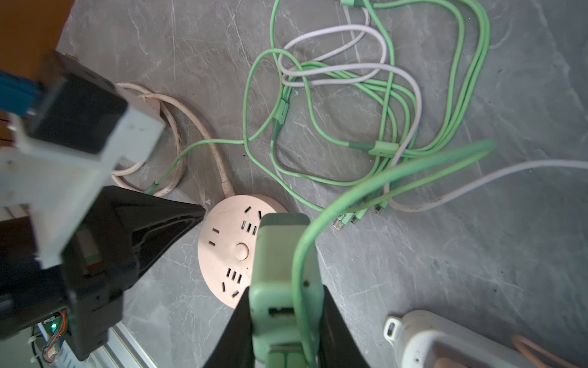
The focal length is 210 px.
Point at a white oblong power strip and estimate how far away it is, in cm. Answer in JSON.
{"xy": [227, 236], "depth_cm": 20.1}
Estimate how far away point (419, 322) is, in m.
0.16
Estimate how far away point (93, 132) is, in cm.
9.5
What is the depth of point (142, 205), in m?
0.16
